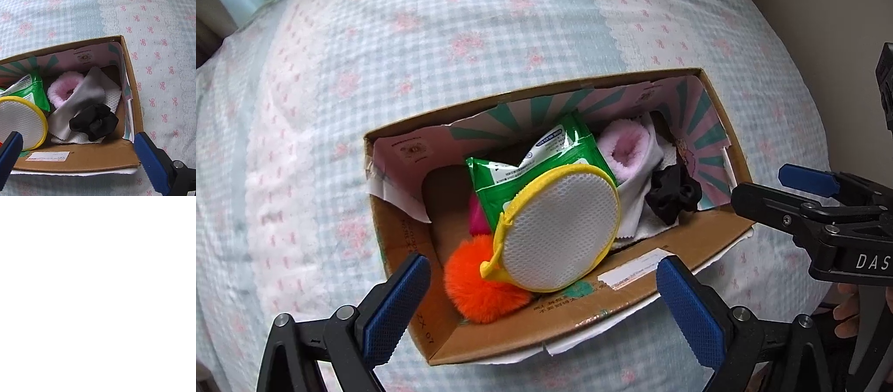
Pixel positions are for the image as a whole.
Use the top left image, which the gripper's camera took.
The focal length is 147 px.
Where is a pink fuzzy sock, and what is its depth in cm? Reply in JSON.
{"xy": [63, 89], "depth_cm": 23.6}
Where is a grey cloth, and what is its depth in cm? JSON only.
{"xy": [86, 93], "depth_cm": 22.4}
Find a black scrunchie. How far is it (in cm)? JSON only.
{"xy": [94, 122], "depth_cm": 20.8}
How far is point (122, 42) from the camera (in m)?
0.174
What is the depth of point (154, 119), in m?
0.235
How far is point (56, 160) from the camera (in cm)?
19.3
